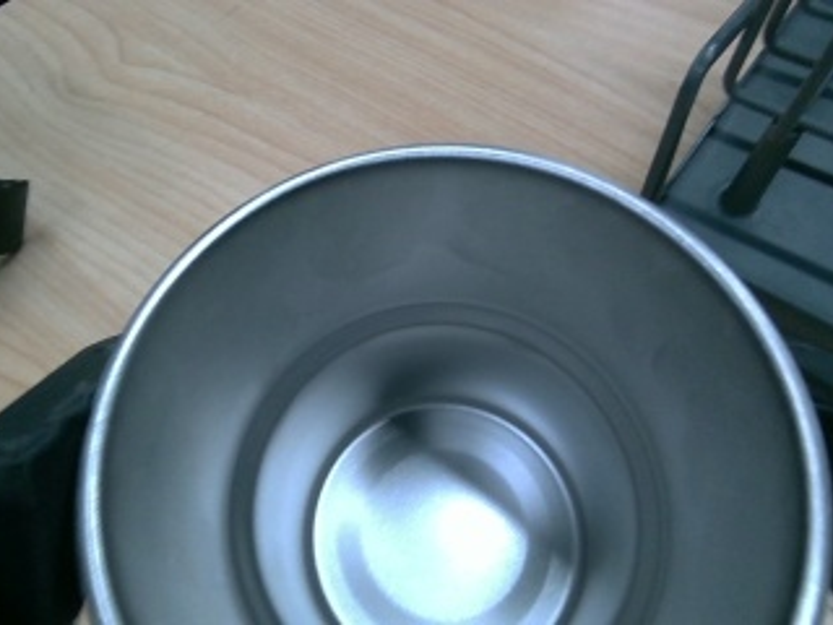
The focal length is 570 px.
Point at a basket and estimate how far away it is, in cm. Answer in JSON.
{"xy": [829, 167], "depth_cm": 14.3}
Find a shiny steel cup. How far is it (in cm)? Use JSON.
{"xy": [438, 391], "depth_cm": 12.5}
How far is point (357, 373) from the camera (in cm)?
9.9
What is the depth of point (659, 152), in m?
0.14
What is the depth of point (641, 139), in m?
0.19
